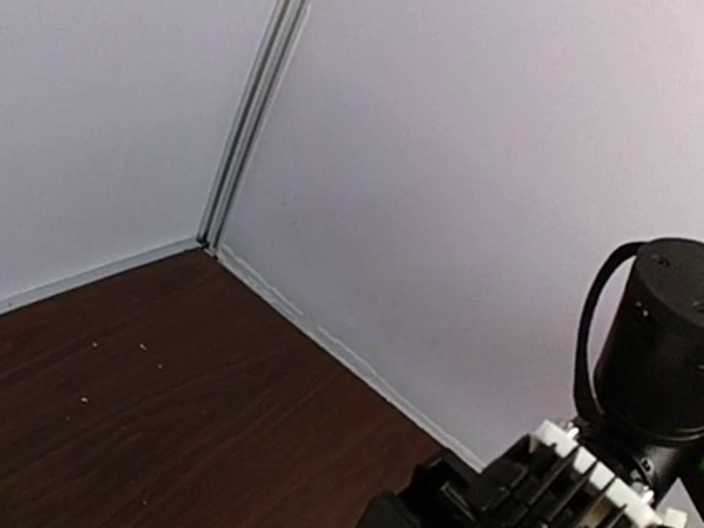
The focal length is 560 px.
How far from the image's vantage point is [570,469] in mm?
102

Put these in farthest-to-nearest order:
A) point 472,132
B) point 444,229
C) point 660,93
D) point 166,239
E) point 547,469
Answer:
point 166,239 > point 444,229 > point 472,132 > point 660,93 > point 547,469

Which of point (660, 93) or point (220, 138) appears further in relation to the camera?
point (220, 138)

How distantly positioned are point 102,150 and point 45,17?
0.19m

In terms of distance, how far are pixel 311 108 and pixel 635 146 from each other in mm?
428

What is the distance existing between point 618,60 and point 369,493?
553mm

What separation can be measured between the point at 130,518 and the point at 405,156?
1.723 feet

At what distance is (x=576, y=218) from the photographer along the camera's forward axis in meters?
0.61

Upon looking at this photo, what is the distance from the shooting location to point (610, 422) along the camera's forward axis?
7.47 inches

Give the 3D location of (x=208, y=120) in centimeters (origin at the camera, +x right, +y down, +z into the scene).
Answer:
(-19.8, -20.2, 74.5)

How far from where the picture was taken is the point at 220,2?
632mm

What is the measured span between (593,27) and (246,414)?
586 mm

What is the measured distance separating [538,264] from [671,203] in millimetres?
176

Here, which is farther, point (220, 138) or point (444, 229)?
point (220, 138)

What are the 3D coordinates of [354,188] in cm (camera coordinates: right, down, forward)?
(0.4, -10.3, 75.6)

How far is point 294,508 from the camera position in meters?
0.53

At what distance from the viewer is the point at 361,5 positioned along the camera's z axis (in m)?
0.68

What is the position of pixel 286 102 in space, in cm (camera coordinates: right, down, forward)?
(-9.3, -23.4, 78.0)

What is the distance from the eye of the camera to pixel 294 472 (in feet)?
1.88

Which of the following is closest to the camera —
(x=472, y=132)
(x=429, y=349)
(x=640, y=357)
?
(x=640, y=357)

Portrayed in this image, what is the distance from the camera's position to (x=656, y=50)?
0.52 m

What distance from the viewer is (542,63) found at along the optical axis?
586 mm
